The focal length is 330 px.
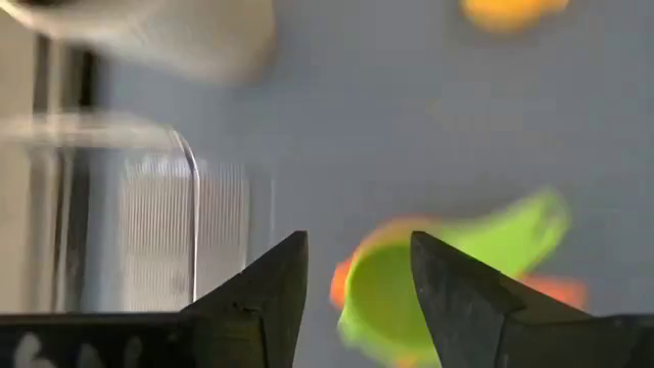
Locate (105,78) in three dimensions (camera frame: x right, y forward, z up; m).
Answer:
(-0.210, 0.307, 0.102)

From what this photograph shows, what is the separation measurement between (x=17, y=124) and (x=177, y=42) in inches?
10.28

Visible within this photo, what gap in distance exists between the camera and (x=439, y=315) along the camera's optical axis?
0.084 metres

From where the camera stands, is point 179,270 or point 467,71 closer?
point 467,71

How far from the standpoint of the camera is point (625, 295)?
0.744ft

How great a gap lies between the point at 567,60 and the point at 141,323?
30.2 centimetres

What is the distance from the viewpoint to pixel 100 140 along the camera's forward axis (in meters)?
0.303

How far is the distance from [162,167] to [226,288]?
0.861 ft

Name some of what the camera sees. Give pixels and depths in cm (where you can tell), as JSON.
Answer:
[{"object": "orange plastic measuring cup", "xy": [339, 286]}, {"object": "small green plastic measuring cup", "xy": [393, 301], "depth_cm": 21.0}]

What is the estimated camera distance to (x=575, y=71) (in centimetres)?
23.8

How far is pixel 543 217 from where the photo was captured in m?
0.196

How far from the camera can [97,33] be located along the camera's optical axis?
15.0 centimetres

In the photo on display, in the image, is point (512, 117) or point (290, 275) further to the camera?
point (512, 117)

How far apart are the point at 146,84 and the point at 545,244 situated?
0.337 meters

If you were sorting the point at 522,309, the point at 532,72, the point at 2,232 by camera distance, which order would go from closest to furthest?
1. the point at 522,309
2. the point at 532,72
3. the point at 2,232

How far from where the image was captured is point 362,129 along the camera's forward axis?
0.867ft

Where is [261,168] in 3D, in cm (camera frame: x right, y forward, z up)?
(-5.8, 27.8, 1.6)

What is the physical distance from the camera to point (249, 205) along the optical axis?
0.278 metres
